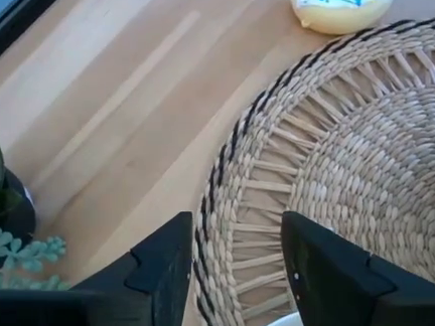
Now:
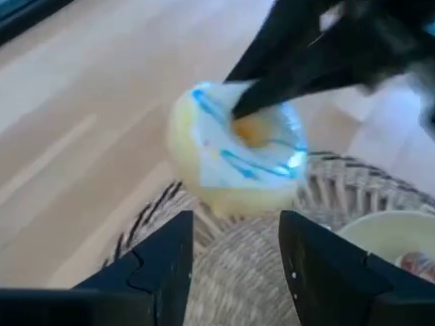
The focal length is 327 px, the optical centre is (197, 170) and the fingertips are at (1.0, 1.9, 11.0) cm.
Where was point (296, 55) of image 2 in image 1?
out of view
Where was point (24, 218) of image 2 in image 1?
[146, 109]
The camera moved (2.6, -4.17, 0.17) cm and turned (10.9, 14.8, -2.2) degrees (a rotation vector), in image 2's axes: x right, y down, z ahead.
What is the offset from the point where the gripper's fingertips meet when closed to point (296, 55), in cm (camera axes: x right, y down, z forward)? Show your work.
Match in image 1: out of view, so can't triangulate
Estimated depth ≈ 15.9 cm
Right of the camera = (x - centre x) · depth / focal length = (296 - 197) · 15.9 / 327 = 4.8 cm
Down from the camera = (y - centre y) · depth / focal length = (55 - 170) · 15.9 / 327 = -5.6 cm
From the fingertips = (right, down, depth) - fingertips = (4.8, -5.6, 15.9) - (1.0, 1.9, 11.0) = (3.8, -7.5, 4.9) cm
Is that point where the fingertips would close? no
